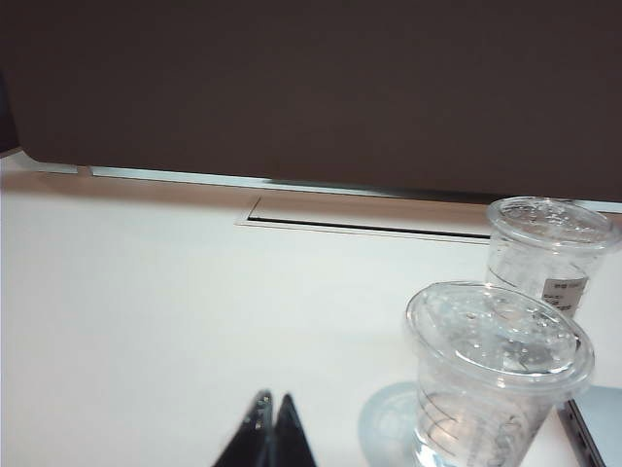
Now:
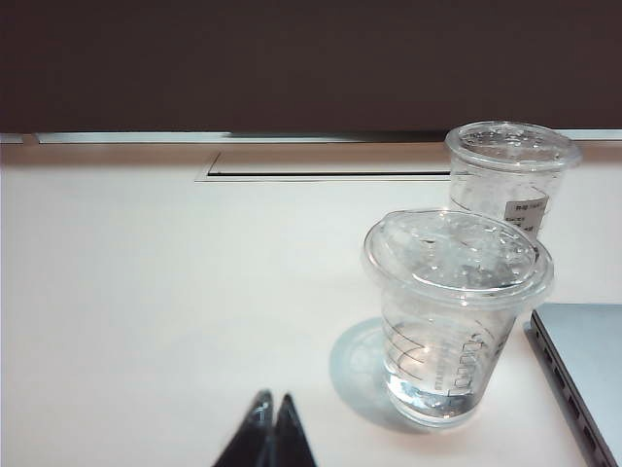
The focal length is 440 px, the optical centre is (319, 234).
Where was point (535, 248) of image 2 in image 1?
[577, 335]
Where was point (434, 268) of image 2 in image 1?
[476, 346]
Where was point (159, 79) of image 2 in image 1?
[212, 126]
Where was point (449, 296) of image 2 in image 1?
[489, 376]
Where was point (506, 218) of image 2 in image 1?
[545, 295]
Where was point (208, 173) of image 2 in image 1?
[248, 217]
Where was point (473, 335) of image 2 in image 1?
[511, 417]
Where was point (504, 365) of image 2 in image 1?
[536, 446]
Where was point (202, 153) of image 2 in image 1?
[244, 197]
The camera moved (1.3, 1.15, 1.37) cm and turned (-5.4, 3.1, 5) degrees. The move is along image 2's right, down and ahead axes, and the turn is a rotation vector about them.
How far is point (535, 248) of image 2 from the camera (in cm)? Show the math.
In image 1: (577, 335)
Lens distortion: small
Without the rotation = (577, 335) rotated by (5.4, -3.1, -5) degrees = (548, 269)
Shift in y = 269 − 248 = 21 px
Pixels from centre = 269 − 234 = 35 px
Depth = (focal length × move down − pixels from centre × move ahead) ÷ shift = (440 × 1.15 − 35 × 1.37) ÷ 21 = (506 − 47.95) ÷ 21 = 458.05 ÷ 21 = 21.8 cm
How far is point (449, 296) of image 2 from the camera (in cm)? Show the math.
In image 1: (489, 376)
Lens distortion: small
Without the rotation = (489, 376) rotated by (5.4, -3.1, -5) degrees = (468, 316)
Shift in y = 316 − 296 = 20 px
Pixels from centre = 316 − 234 = 82 px
Depth = (focal length × move down − pixels from centre × move ahead) ÷ shift = (440 × 1.15 − 82 × 1.37) ÷ 20 = (506 − 112.34) ÷ 20 = 393.66 ÷ 20 = 19.7 cm
